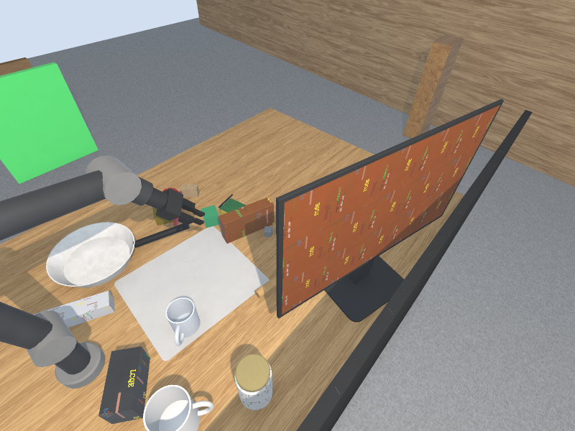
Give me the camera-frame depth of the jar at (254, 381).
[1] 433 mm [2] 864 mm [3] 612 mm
[3]
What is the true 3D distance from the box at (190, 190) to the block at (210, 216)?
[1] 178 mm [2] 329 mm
[1]
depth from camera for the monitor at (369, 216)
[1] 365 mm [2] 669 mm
[2]
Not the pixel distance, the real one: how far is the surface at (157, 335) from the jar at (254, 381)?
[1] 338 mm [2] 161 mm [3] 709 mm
[1]
